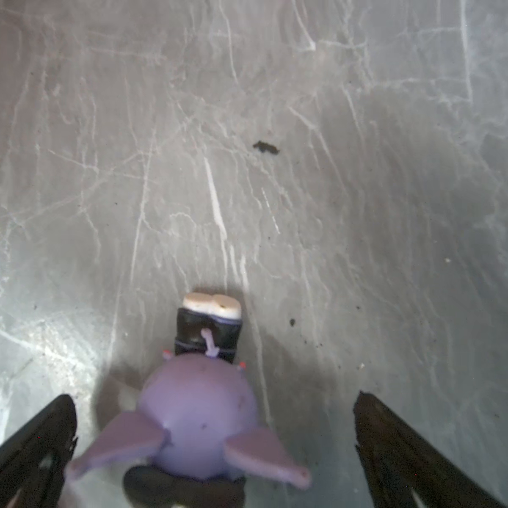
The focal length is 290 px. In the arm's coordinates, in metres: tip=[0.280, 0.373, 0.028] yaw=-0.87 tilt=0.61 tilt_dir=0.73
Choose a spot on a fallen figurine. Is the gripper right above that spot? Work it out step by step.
Fallen figurine: pixel (199, 422)
Going straight down, the gripper lands at: (210, 408)
Gap right in the picture ~ -0.003 m
Gap up in the picture ~ 0.005 m (measured parallel to the ground, though from here the point appears below the landing spot)
Picture right, in the arm's axes = (cos(yaw), sin(yaw)) = (cos(-0.87), sin(-0.87)) = (0.645, -0.764)
Picture up, in the arm's axes = (-sin(yaw), cos(yaw)) = (0.764, 0.645)
Move = gap right * picture right + gap up * picture up = -0.003 * (0.645, -0.764) + 0.005 * (0.764, 0.645) = (0.002, 0.006) m
Target = tip + move = (0.280, 0.373) + (0.002, 0.006) = (0.282, 0.379) m
Length of the move = sqrt(0.002**2 + 0.006**2) = 0.006 m
Lined up (within 0.02 m)? 0.006 < 0.02, so yes
